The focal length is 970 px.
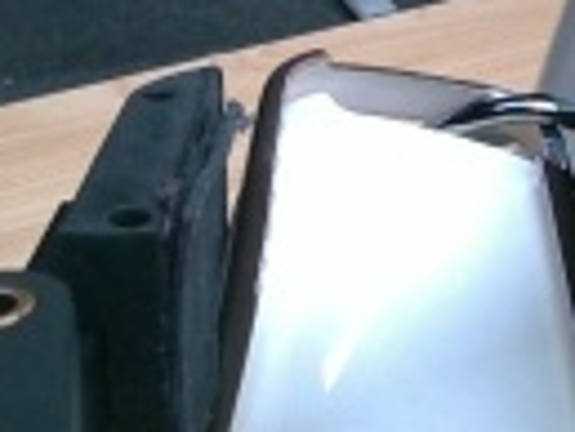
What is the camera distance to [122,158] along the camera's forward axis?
0.272 feet

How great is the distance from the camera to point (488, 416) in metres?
0.079

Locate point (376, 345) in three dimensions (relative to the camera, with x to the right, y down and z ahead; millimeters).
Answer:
(7, 11, 82)

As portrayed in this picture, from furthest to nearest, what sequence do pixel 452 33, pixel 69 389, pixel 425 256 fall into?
1. pixel 452 33
2. pixel 425 256
3. pixel 69 389

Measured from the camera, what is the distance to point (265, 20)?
5.281ft

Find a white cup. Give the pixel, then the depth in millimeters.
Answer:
(398,380), 81 millimeters

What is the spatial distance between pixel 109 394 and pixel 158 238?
13mm

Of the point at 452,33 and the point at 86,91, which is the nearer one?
the point at 86,91

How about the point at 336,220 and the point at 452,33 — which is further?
the point at 452,33

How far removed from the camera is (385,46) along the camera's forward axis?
479 mm

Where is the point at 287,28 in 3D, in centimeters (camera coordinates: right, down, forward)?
(0.0, -31.5, 160.2)

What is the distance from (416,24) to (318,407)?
1.433 feet

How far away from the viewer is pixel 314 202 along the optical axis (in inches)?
3.53

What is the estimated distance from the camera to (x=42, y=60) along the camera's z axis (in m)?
1.475

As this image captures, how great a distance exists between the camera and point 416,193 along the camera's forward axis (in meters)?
0.090

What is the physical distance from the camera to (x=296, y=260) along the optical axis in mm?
86

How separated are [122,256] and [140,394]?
0.011 metres
